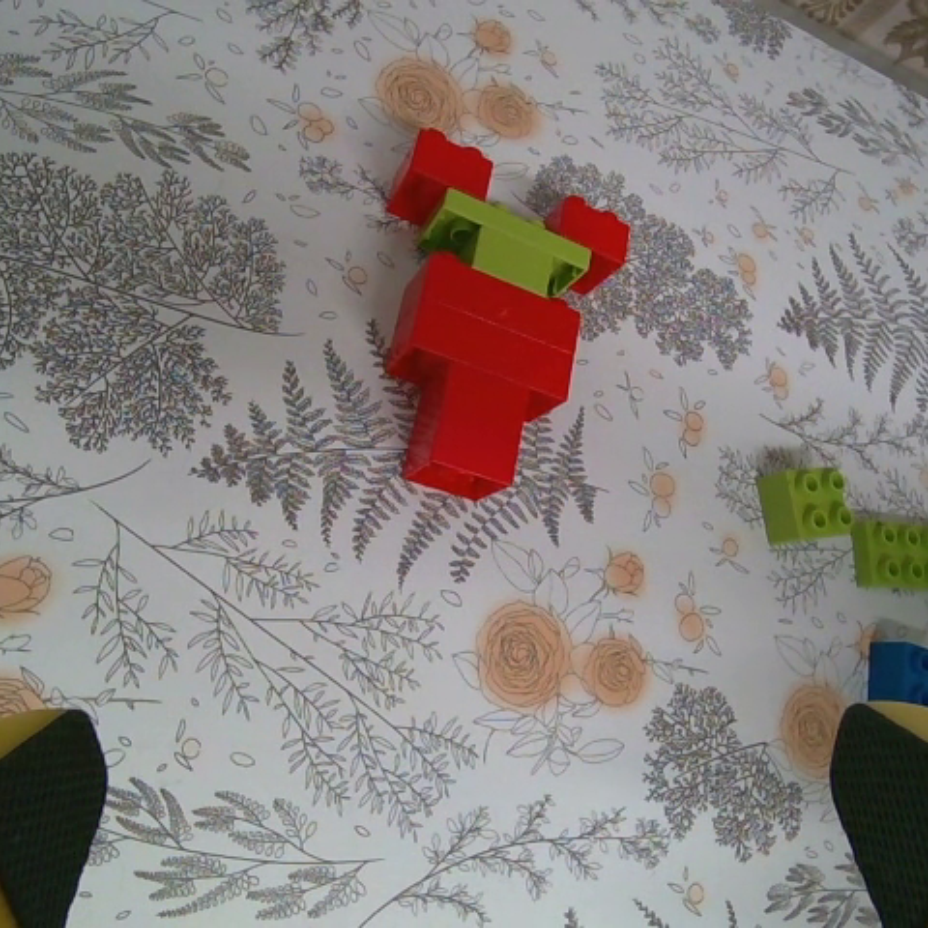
Input: After a quarter turn clockwise of the image, which of the blue brick at [915, 675] or the green brick at [803, 501] lies closer to the right edge? Return JSON.
Output: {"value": "the green brick"}
Input: If you guide a person sharing the camera's view toward the green brick at [803, 501] by clock directions, with 12 straight ahead, is it closer to 9 o'clock or 3 o'clock? Return JSON.
Output: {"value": "3 o'clock"}
Input: Relative to the gripper in the camera image, which side does the blue brick at [915, 675] occupy, left or right? Return JSON.
Output: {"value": "right"}
Input: In a Cartesian frame with y pointing up over the image, would subtracting the y of the green brick at [803, 501] from the y of the blue brick at [915, 675] give a negative or positive number? Return JSON.
Output: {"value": "negative"}
